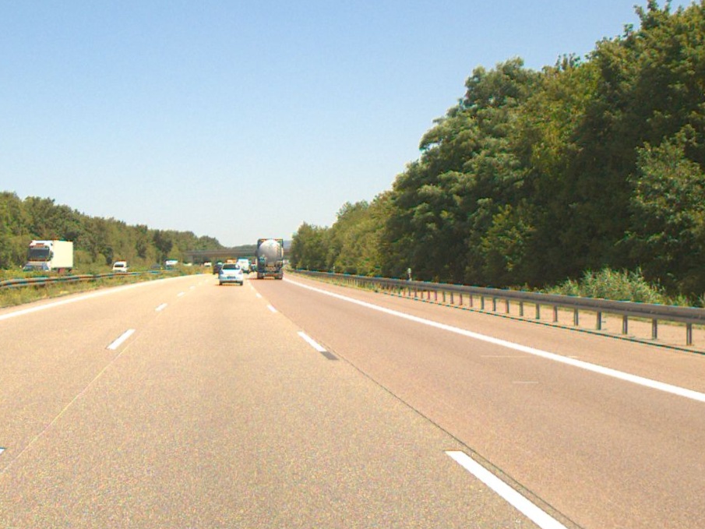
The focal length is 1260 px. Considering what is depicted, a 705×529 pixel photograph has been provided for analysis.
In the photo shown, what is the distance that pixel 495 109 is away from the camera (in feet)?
260

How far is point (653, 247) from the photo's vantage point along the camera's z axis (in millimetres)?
51732

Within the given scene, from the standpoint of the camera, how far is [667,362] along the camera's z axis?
2120 cm

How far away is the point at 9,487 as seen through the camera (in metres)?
8.35

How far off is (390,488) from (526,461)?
5.87 feet

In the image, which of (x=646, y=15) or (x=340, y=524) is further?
(x=646, y=15)

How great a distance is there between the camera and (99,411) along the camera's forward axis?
12.7m

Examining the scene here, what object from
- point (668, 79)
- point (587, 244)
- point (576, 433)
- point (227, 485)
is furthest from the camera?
point (587, 244)

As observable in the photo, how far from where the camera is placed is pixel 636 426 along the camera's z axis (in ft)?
41.4

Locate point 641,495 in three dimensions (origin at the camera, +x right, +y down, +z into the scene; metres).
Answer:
(1.95, 1.50, 8.80)

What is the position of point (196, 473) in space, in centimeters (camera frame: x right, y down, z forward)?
(-114, 145, 913)

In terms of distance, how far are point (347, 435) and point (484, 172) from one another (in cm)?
6418

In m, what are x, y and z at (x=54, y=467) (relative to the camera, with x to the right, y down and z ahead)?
(-2.23, 1.46, 9.31)

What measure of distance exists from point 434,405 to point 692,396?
3.55 m

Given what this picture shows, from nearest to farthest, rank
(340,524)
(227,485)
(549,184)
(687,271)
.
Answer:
(340,524)
(227,485)
(687,271)
(549,184)

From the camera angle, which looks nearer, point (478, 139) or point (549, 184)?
point (549, 184)

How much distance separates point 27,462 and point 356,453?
268 centimetres

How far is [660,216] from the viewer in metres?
50.6

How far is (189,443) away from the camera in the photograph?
422 inches

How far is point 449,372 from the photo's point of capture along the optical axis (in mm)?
18581

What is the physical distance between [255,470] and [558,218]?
57.2 meters

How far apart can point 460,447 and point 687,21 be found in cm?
4755

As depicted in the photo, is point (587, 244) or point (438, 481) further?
point (587, 244)
